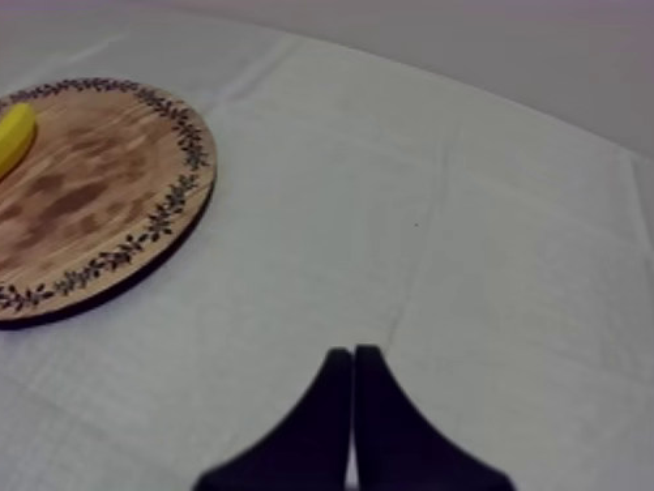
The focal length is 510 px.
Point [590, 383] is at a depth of 314 millimetres.
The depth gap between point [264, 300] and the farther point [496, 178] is 138 millimetres.
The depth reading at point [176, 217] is 347 millimetres.
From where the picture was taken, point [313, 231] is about 376 millimetres away.
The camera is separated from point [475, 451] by 271 millimetres.
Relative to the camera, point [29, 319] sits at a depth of 273 millimetres.
